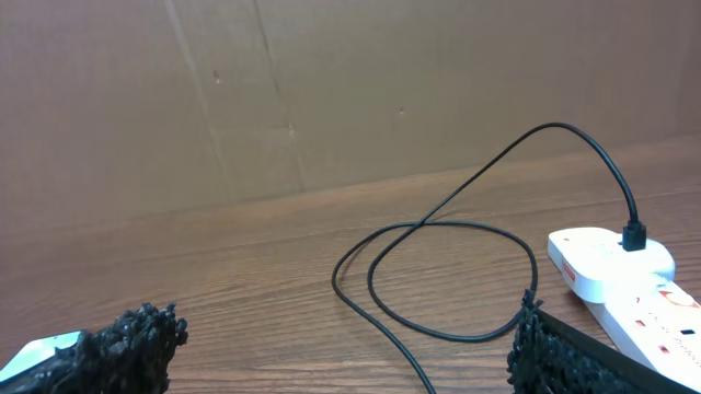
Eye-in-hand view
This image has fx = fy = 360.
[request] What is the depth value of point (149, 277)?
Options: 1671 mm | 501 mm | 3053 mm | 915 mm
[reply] 501 mm
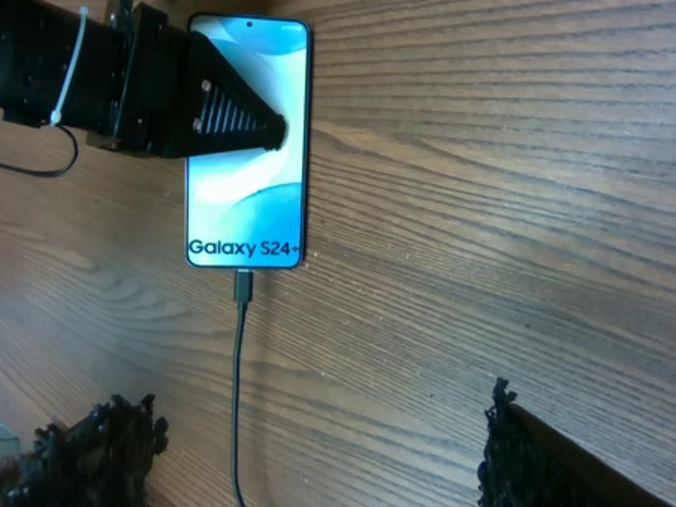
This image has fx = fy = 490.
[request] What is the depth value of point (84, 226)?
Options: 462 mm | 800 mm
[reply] 462 mm
